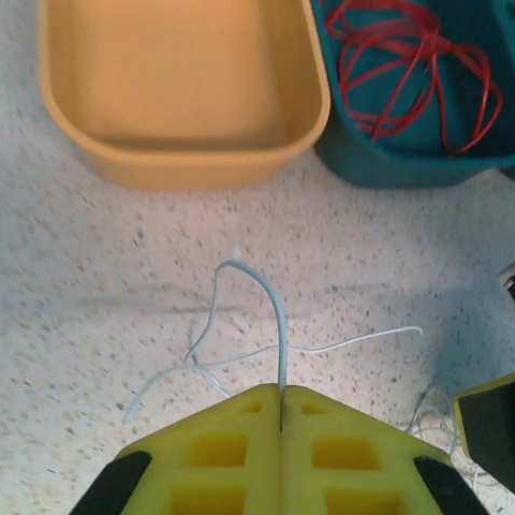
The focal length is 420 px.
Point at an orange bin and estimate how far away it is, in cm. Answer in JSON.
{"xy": [176, 93], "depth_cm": 30.3}
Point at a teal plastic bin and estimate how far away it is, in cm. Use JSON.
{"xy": [410, 160], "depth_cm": 26.0}
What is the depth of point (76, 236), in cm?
25.9
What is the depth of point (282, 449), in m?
0.064
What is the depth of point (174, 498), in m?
0.058
